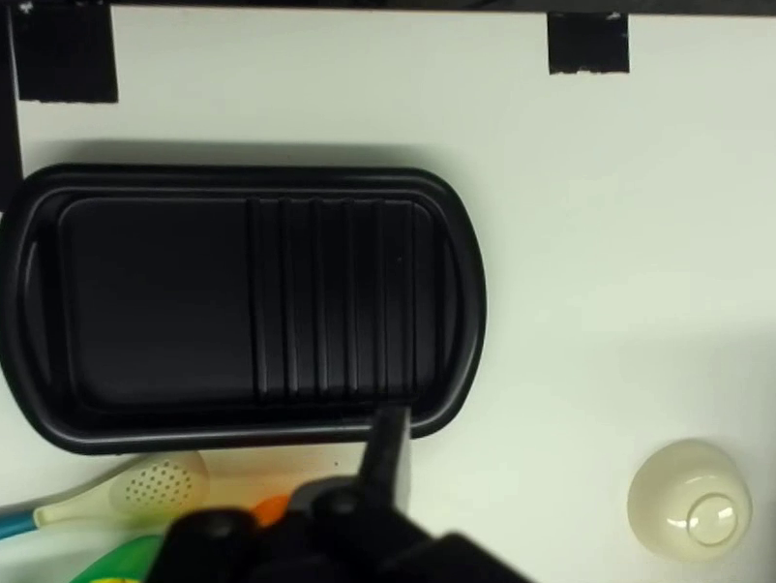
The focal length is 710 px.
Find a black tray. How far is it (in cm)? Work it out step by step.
Position in the image: (157, 300)
Edge pixels: (237, 167), (237, 446)
Apparent size = 446 - 167 = 279 px
Real size ≈ 15.4 cm
Distance = focal length × real size / apparent size = 710 × 15.4 / 279 = 39.2 cm
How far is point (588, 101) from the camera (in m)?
0.423
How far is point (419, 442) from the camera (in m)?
0.438
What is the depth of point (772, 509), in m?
0.485
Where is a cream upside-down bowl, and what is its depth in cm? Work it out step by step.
Position in the image: (690, 498)
Edge pixels: (631, 531), (741, 476)
Apparent size = √((741 - 631)² + (531 - 476)²) = 123 px
Real size ≈ 7.8 cm
Distance = focal length × real size / apparent size = 710 × 7.8 / 123 = 45.0 cm
